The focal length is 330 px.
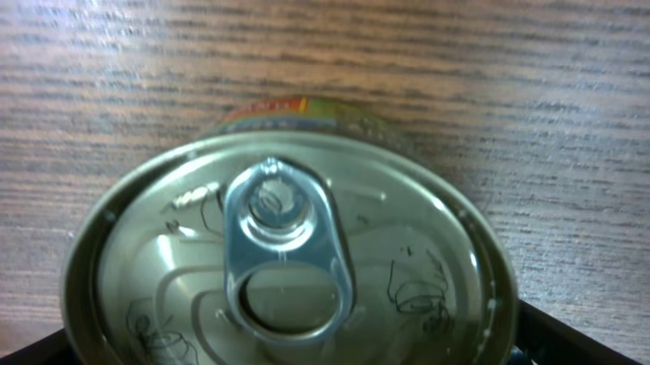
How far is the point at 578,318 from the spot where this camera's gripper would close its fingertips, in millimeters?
77

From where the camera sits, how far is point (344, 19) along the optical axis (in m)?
0.066

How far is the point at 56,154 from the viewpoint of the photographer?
77 millimetres

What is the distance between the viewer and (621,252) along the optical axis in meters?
0.088

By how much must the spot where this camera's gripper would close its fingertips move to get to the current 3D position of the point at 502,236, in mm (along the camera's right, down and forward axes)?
(47, -20, -9)

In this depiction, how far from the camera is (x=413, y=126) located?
0.244 feet

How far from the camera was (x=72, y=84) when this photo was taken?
2.80 inches

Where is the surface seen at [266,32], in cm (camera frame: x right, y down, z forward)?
(-1.1, -3.0, 6.7)

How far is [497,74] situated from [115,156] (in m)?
0.088

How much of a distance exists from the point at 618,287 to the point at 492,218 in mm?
46

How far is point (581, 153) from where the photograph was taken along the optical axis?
0.077m

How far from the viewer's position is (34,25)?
0.067 metres

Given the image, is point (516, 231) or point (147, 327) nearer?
point (147, 327)

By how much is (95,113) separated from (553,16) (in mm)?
99

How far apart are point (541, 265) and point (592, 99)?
45 mm

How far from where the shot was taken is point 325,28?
0.066m

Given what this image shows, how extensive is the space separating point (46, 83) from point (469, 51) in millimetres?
91

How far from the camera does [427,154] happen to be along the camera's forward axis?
3.03 inches

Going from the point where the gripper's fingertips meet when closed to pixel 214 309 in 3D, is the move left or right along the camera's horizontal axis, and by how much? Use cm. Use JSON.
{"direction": "left", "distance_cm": 1.9}

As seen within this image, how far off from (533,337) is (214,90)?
0.088 meters

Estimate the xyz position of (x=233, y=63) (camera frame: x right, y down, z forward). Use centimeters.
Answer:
(-1.9, -2.5, 6.9)

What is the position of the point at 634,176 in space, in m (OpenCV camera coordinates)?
(0.076, -0.001, 0.079)
